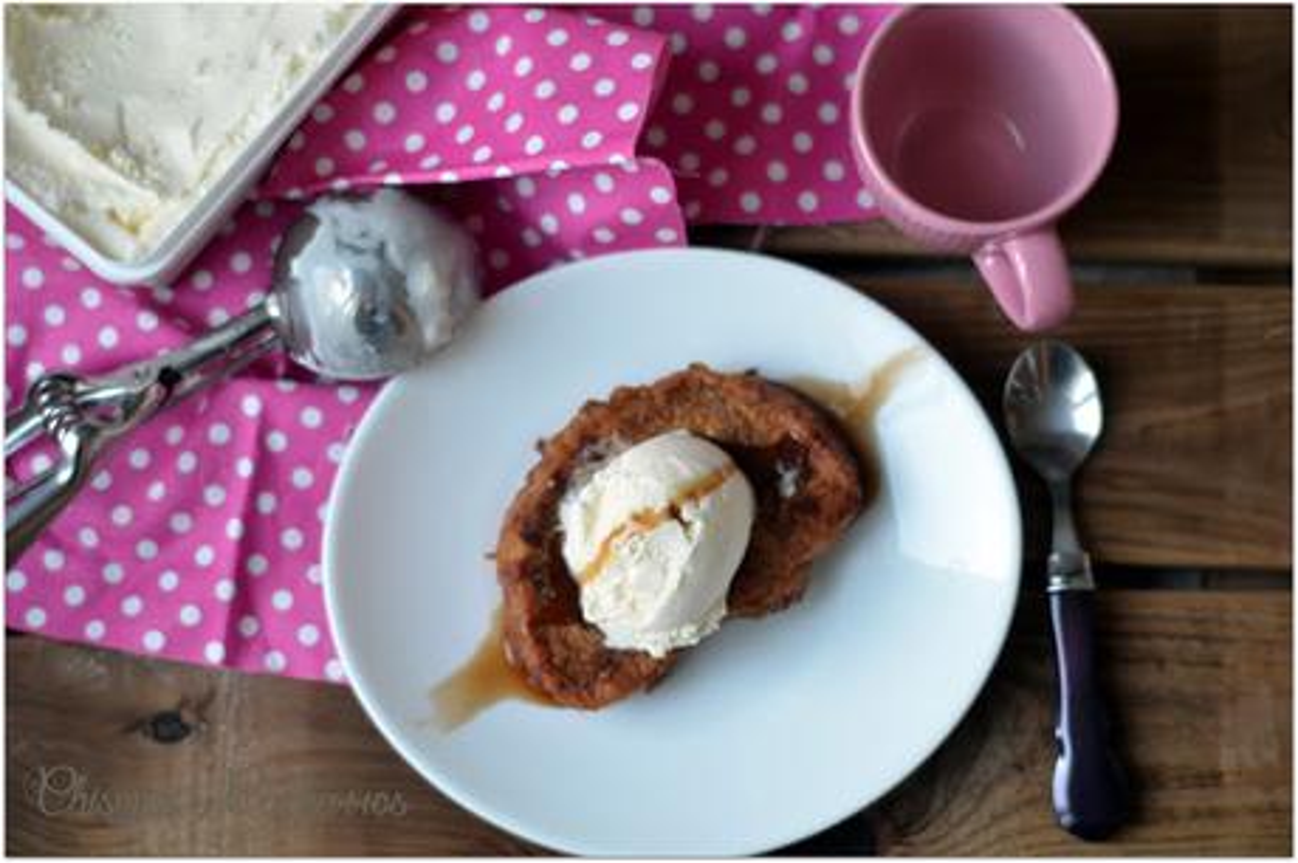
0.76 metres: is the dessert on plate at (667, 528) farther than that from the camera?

no

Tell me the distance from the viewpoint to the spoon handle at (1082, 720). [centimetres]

62.6

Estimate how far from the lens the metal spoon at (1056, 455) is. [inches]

25.0

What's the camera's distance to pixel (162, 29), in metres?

0.641

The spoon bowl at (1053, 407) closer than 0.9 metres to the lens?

yes

